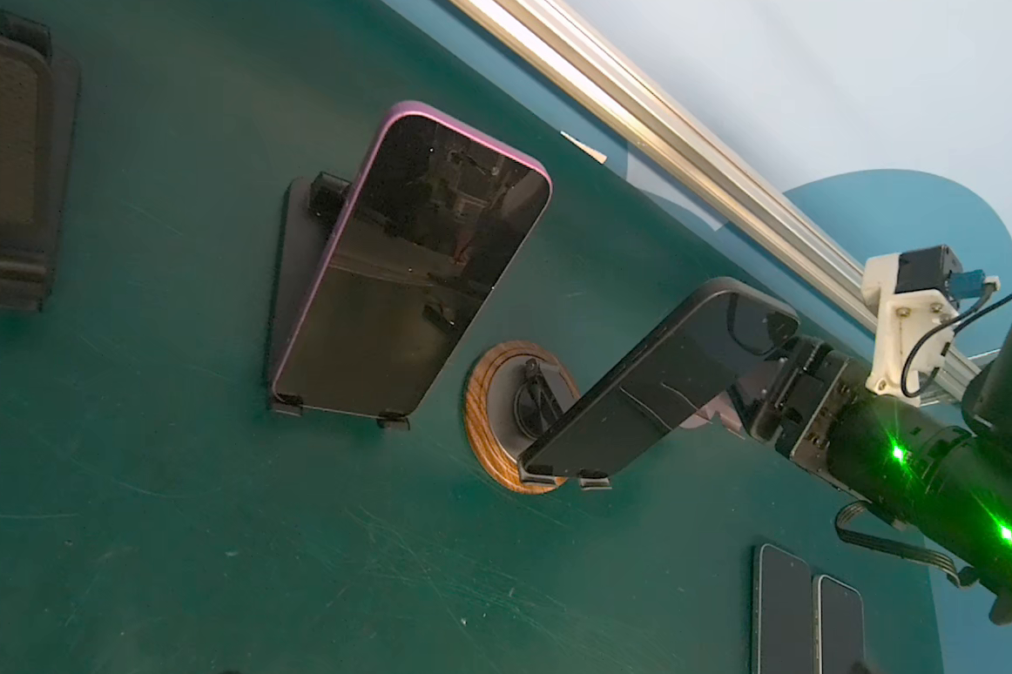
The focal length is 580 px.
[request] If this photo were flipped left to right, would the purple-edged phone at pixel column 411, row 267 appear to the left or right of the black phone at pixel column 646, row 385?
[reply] right
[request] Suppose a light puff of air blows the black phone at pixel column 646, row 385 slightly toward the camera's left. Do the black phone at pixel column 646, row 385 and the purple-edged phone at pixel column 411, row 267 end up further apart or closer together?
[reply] closer together
